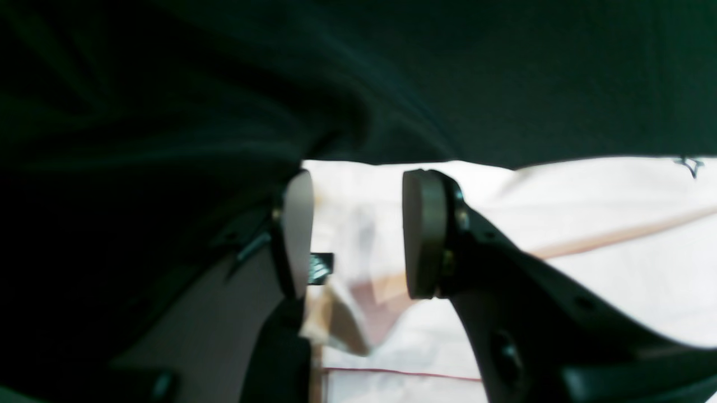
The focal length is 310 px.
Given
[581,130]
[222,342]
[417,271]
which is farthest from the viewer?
[581,130]

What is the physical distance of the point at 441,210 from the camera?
8.9cm

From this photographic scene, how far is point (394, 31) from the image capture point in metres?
0.195

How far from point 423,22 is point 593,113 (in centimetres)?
12.0

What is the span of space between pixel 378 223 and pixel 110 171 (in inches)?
6.66

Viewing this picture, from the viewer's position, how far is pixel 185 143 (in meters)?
0.185

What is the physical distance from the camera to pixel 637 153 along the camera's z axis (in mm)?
183

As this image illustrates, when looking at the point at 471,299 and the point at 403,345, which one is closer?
the point at 471,299

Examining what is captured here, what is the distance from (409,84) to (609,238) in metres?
0.155

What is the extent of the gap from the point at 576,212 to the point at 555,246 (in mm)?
24

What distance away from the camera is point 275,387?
191mm

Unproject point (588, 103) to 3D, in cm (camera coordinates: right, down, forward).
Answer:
(13.7, -6.2, 18.5)

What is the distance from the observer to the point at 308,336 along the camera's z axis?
19.0cm

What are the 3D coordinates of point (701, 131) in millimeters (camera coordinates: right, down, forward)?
(205, -45, 181)

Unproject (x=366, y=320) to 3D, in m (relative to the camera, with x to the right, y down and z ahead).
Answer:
(0.001, 0.071, 0.186)

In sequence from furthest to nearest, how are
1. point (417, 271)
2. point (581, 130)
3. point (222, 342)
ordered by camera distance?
point (581, 130) → point (417, 271) → point (222, 342)

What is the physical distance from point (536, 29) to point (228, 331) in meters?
0.229

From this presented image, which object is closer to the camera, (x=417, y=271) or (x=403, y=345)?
(x=417, y=271)

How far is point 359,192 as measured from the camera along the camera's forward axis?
191 mm

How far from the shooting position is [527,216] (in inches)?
7.31

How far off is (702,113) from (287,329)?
288 millimetres

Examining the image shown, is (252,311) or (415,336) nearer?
(252,311)

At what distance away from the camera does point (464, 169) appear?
187 millimetres
